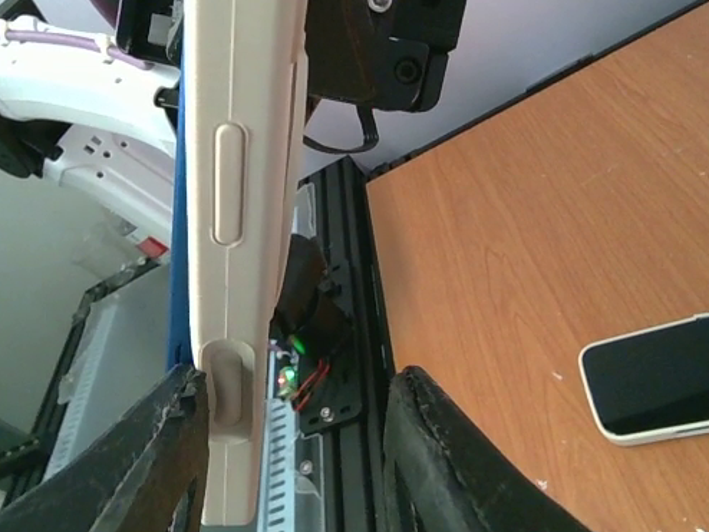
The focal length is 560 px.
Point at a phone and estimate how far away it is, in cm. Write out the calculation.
Location: (672, 380)
Endpoints: (664, 325), (686, 434)
Span in the image = √((686 − 664)² + (434 − 325)²) = 111 px
Physical span ≈ 7.6 cm
Distance from the camera = focal length × physical span ÷ span in the image = 560 × 7.6 ÷ 111 = 38.3 cm
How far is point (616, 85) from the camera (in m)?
0.594
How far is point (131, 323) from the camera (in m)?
0.883
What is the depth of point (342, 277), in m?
0.646
